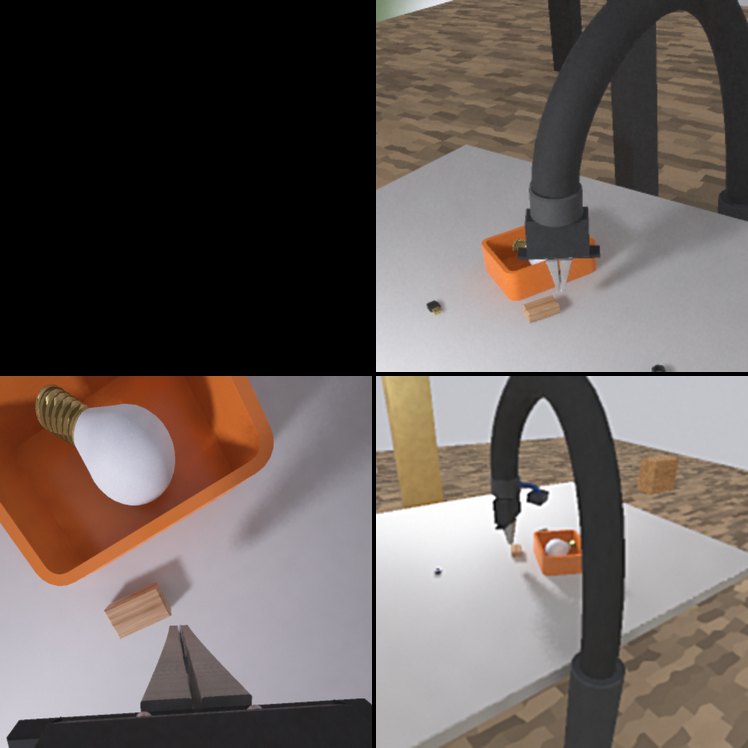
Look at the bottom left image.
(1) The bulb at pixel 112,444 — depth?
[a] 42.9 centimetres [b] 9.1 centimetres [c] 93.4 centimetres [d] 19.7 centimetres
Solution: [b] 9.1 centimetres
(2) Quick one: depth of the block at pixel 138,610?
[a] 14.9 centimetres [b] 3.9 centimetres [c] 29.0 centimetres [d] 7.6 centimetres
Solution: [a] 14.9 centimetres
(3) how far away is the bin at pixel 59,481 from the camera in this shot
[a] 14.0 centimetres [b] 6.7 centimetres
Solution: [a] 14.0 centimetres
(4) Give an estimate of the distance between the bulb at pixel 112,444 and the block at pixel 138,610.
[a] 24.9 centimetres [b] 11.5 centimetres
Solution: [b] 11.5 centimetres
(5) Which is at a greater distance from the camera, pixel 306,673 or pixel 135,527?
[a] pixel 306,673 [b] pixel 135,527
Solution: [a] pixel 306,673
